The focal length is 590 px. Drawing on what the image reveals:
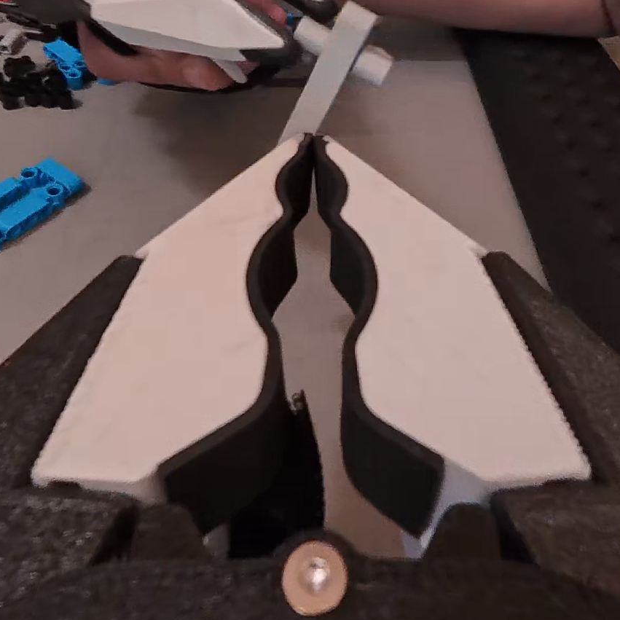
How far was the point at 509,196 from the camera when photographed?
0.300 m

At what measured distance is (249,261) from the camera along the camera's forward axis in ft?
0.308

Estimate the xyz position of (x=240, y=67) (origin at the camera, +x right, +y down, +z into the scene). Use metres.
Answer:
(-0.025, -0.091, 0.204)

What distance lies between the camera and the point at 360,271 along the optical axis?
99 millimetres

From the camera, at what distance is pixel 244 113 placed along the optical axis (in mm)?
307

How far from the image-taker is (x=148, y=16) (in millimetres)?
145

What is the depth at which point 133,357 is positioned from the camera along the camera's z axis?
0.263ft

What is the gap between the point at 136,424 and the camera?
2.88 inches

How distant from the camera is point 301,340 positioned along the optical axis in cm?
23.6

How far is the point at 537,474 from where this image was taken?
0.068 m

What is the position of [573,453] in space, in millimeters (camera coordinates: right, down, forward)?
(30, 15, 70)
